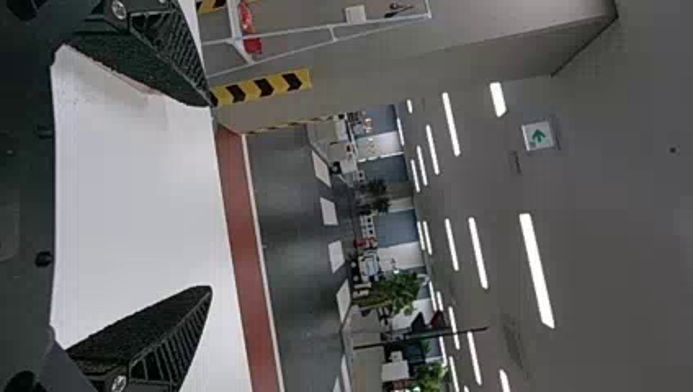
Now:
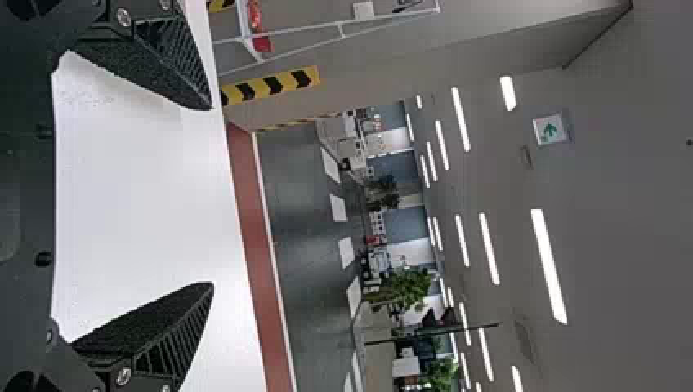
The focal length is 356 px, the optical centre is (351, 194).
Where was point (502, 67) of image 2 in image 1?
[492, 74]
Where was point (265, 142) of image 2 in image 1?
[255, 144]
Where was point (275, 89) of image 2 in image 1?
[266, 91]
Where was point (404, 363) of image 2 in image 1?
[393, 367]
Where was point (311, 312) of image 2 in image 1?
[300, 316]
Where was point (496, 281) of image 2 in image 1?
[484, 285]
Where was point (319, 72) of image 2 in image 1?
[311, 75]
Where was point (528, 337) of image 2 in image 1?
[516, 341]
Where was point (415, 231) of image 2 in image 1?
[405, 234]
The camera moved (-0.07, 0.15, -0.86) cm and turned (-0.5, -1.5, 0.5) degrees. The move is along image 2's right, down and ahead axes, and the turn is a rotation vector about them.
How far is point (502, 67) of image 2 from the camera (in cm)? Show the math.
Same point in image 1: (492, 74)
Lens distortion: small
Corrected for the turn = (492, 74) rotated by (0.5, 1.5, -0.5) degrees = (502, 68)
Disparity in y = 68 - 67 = 1 px, too small to triangulate
Depth by eye ≈ 267.5 cm
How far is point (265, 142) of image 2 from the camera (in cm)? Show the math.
Same point in image 1: (255, 144)
Lens distortion: small
Corrected for the turn = (255, 144) rotated by (0.5, 1.5, -0.5) degrees = (264, 142)
Disparity in x = 264 - 265 = -1 px, too small to triangulate
Depth by eye ≈ 369.5 cm
